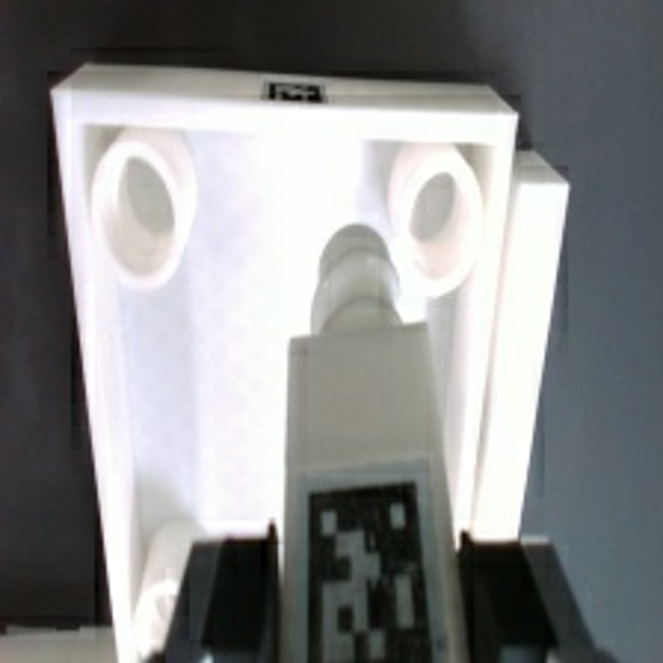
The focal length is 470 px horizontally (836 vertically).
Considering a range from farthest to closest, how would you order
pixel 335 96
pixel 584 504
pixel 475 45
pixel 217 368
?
pixel 584 504, pixel 217 368, pixel 475 45, pixel 335 96

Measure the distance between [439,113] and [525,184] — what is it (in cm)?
4.2

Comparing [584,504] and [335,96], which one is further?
[584,504]

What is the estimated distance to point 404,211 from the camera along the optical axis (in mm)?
177

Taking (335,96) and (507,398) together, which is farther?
(507,398)

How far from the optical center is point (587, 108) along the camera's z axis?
0.21m

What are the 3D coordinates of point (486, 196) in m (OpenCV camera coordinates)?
(0.059, -0.029, 0.184)

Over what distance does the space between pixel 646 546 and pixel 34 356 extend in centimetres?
33.3

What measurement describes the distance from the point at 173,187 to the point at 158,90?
20mm

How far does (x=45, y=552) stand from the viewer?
235mm

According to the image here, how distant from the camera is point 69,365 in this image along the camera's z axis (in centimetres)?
21.1

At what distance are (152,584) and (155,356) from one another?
0.193 ft

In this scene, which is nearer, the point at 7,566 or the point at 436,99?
the point at 436,99

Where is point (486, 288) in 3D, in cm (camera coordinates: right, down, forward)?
(6.2, -0.9, 19.4)

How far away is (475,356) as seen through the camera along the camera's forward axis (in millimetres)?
202

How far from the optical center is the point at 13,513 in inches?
8.94

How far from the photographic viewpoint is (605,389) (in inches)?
9.70

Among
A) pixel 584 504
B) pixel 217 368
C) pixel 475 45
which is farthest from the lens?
pixel 584 504

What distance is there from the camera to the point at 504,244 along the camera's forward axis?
7.55 inches

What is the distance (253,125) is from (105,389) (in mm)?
88

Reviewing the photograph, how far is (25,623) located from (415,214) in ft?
0.77

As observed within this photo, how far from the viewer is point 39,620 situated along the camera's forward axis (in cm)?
24.6

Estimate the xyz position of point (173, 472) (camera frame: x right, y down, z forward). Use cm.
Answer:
(-8.0, 4.0, 23.0)
